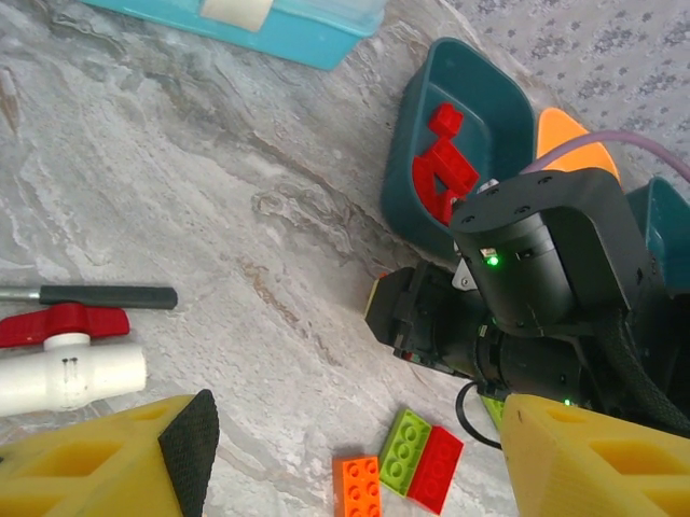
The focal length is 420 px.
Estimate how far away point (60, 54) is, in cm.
31.7
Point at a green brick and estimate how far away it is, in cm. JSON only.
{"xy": [399, 458], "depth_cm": 35.4}
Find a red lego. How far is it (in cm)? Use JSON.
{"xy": [435, 473], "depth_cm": 35.7}
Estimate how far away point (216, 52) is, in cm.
38.5
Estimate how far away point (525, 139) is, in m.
0.502
